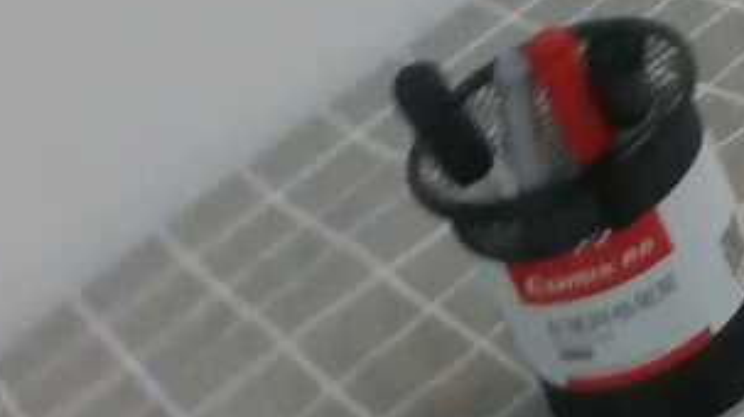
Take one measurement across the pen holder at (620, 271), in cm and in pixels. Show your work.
Physical size ≈ 7.8 cm
Opposite edges: (502, 311), (722, 173)
Size in pixels = √((722 − 502)² + (311 − 173)²) = 260 px
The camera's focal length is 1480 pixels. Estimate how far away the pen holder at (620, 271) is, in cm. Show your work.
Depth = focal length × physical size ÷ size in pixels = 1480 × 7.8 ÷ 260 = 44.4 cm
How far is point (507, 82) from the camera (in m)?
0.41
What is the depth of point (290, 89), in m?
0.74
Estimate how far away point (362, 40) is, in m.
0.75
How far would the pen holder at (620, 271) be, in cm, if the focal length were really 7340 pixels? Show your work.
Depth = focal length × physical size ÷ size in pixels = 7340 × 7.8 ÷ 260 = 220.2 cm
